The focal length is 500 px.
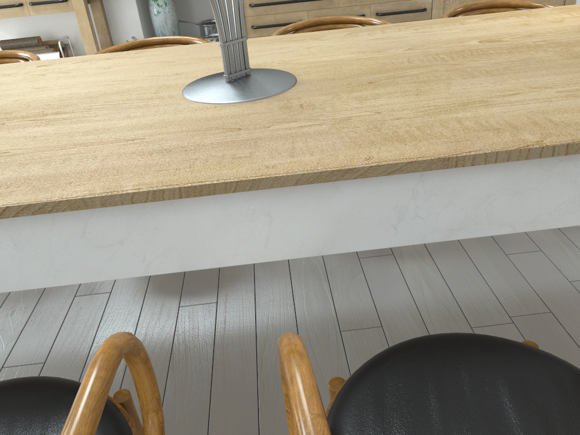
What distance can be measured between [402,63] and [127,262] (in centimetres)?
79

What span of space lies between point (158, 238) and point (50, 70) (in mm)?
910

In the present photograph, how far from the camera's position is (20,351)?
1599 mm

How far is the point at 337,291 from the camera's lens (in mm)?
1720

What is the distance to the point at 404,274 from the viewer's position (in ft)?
5.81

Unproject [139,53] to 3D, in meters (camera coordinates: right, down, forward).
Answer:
(-0.47, -0.46, 1.56)

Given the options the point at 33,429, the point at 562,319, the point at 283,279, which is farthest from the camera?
the point at 283,279

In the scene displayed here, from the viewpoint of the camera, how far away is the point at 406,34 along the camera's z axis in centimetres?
148

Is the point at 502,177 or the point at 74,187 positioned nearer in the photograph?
the point at 74,187

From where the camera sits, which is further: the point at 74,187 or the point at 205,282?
the point at 205,282

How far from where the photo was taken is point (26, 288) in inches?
33.7

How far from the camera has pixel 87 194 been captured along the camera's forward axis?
0.74 meters

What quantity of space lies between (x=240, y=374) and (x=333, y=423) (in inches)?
29.9

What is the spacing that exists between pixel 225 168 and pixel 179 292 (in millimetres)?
1123

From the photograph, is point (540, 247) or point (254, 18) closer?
point (540, 247)

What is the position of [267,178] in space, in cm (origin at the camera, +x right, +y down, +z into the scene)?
(-3, -4, 74)

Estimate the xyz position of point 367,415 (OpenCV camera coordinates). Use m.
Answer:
(0.11, 0.31, 0.73)

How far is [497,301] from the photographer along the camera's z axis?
1.61 m

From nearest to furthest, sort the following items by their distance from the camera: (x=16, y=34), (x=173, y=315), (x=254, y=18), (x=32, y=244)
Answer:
(x=32, y=244) → (x=173, y=315) → (x=254, y=18) → (x=16, y=34)

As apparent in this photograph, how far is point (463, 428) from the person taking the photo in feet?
2.28

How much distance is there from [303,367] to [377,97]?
622 millimetres

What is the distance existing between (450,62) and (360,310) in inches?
32.6

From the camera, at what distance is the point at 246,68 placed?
1158mm
